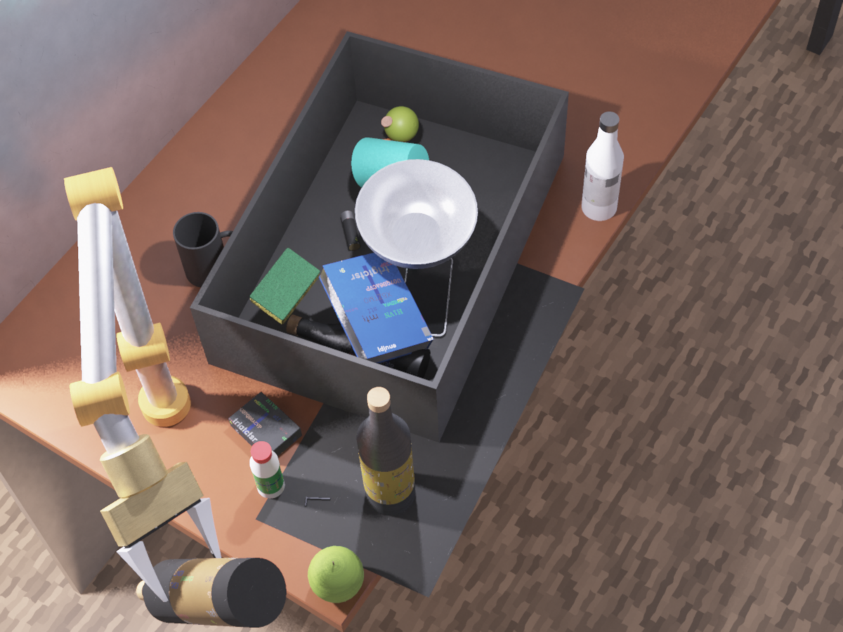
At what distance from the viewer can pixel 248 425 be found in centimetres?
219.2

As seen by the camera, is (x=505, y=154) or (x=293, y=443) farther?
(x=505, y=154)

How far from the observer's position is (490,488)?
316.5 centimetres

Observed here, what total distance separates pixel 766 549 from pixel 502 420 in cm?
110.8

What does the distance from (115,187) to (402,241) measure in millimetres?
532

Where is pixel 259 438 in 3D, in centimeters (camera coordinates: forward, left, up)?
(218.0, 24.9, -18.9)

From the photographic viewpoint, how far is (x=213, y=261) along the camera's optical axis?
231.2cm

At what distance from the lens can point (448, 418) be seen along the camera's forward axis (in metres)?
2.209

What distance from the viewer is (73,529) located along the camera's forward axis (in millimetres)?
2898

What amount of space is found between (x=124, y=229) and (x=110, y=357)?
0.605 m

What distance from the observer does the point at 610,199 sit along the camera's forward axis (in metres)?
2.361

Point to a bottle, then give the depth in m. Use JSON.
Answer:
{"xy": [217, 592], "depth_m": 1.795}

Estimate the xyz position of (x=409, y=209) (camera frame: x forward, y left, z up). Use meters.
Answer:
(2.295, 0.019, 0.172)

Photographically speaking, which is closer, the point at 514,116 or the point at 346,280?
the point at 346,280

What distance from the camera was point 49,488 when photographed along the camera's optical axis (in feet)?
8.970

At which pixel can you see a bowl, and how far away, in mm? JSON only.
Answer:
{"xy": [416, 213], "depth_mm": 2293}

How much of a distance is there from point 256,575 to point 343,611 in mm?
286

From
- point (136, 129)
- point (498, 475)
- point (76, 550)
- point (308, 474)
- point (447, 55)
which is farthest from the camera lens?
point (498, 475)

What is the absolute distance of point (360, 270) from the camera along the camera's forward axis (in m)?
2.223
